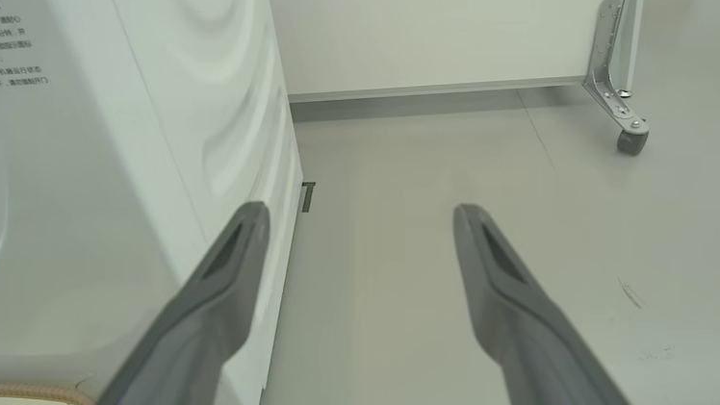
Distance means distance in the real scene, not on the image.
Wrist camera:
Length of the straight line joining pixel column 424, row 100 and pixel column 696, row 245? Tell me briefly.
Just about 0.579 m.
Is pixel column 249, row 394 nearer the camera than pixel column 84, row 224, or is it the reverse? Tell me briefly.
Should be pixel column 84, row 224.
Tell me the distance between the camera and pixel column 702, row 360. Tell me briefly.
Looks like 0.553 m.
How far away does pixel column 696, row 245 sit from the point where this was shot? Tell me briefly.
The depth is 0.683 m.
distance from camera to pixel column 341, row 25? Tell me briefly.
Maybe 0.852 m.
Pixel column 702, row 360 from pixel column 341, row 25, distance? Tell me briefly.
The distance is about 0.723 m.
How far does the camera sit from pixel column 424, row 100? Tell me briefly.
Approximately 1.061 m.
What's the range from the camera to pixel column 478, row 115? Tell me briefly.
That's 0.990 m.
